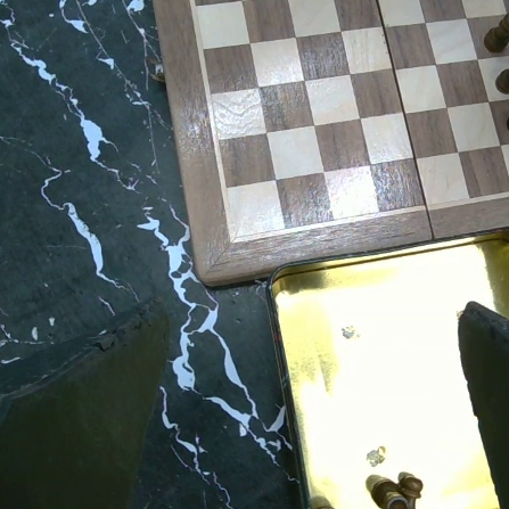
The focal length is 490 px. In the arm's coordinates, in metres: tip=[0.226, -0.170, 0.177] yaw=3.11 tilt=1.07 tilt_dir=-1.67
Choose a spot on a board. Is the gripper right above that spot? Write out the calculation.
Board: pixel (351, 153)
Spot straight below the gripper: (285, 327)
Error right in the picture ~ 0.039 m
Error up in the picture ~ 0.106 m
Picture right, in the arm's axes = (cos(yaw), sin(yaw)) = (cos(3.11), sin(3.11)) = (-1.000, 0.032)
Picture up, in the arm's axes = (-sin(yaw), cos(yaw)) = (-0.032, -1.000)
Move = error right * picture right + error up * picture up = 0.039 * (-1.000, 0.032) + 0.106 * (-0.032, -1.000) = (-0.042, -0.105) m
New position = tip + move = (0.226, -0.170) + (-0.042, -0.105) = (0.184, -0.275) m
Length of the move = sqrt((-0.042)**2 + (-0.105)**2) = 0.113 m
Lined up (within 0.02 m)? 0.113 >= 0.02, so no
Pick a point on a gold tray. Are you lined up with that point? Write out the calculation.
Gold tray: pixel (367, 309)
Spot straight below the gripper: (285, 327)
Error right in the picture ~ 0.052 m
Error up in the picture ~ 0.012 m
Picture right, in the arm's axes = (cos(yaw), sin(yaw)) = (cos(3.11), sin(3.11)) = (-1.000, 0.032)
Picture up, in the arm's axes = (-sin(yaw), cos(yaw)) = (-0.032, -1.000)
Move = error right * picture right + error up * picture up = 0.052 * (-1.000, 0.032) + 0.012 * (-0.032, -1.000) = (-0.052, -0.010) m
New position = tip + move = (0.226, -0.170) + (-0.052, -0.010) = (0.174, -0.180) m
Length of the move = sqrt((-0.052)**2 + (-0.010)**2) = 0.053 m
Lined up (within 0.02 m)? 0.053 >= 0.02, so no
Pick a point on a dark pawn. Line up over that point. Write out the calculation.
Dark pawn: pixel (498, 37)
Spot straight below the gripper: (285, 327)
Error right in the picture ~ 0.135 m
Error up in the picture ~ 0.186 m
Picture right, in the arm's axes = (cos(yaw), sin(yaw)) = (cos(3.11), sin(3.11)) = (-1.000, 0.032)
Picture up, in the arm's axes = (-sin(yaw), cos(yaw)) = (-0.032, -1.000)
Move = error right * picture right + error up * picture up = 0.135 * (-1.000, 0.032) + 0.186 * (-0.032, -1.000) = (-0.141, -0.182) m
New position = tip + move = (0.226, -0.170) + (-0.141, -0.182) = (0.085, -0.352) m
Length of the move = sqrt((-0.141)**2 + (-0.182)**2) = 0.230 m
Already lined up (within 0.02 m)? 0.230 >= 0.02, so no
